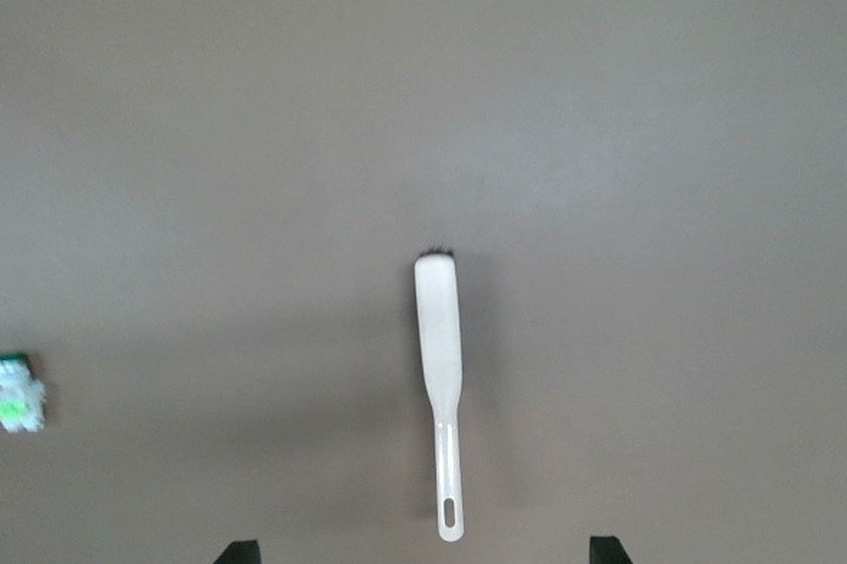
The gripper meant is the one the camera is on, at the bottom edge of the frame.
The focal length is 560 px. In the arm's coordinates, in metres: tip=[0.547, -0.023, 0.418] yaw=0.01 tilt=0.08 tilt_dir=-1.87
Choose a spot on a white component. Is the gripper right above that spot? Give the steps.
White component: at (435, 270)
Spot straight below the gripper: (457, 331)
Error right in the picture ≈ -0.019 m
Error up in the picture ≈ 0.058 m
Picture right, in the arm's axes = (cos(yaw), sin(yaw)) = (cos(0.01), sin(0.01)) = (1.000, 0.010)
Picture up, in the arm's axes = (-sin(yaw), cos(yaw)) = (-0.010, 1.000)
Move = error right * picture right + error up * picture up = -0.019 * (1.000, 0.010) + 0.058 * (-0.010, 1.000) = (-0.020, 0.058) m
Target = tip + move = (0.547, -0.023) + (-0.020, 0.058) = (0.527, 0.035) m
Distance to move = sqrt((-0.020)^2 + 0.058^2) = 0.061 m
Lined up (within 0.02 m)? 0.061 >= 0.02, so no
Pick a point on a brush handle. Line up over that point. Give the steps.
Brush handle: at (451, 525)
Spot straight below the gripper: (457, 331)
Error right in the picture ≈ -0.010 m
Error up in the picture ≈ -0.213 m
Picture right, in the arm's axes = (cos(yaw), sin(yaw)) = (cos(0.01), sin(0.01)) = (1.000, 0.010)
Picture up, in the arm's axes = (-sin(yaw), cos(yaw)) = (-0.010, 1.000)
Move = error right * picture right + error up * picture up = -0.010 * (1.000, 0.010) + (-0.213) * (-0.010, 1.000) = (-0.008, -0.213) m
Target = tip + move = (0.547, -0.023) + (-0.008, -0.213) = (0.539, -0.236) m
Distance to move = sqrt((-0.008)^2 + (-0.213)^2) = 0.213 m
Already lined up (within 0.02 m)? 0.213 >= 0.02, so no
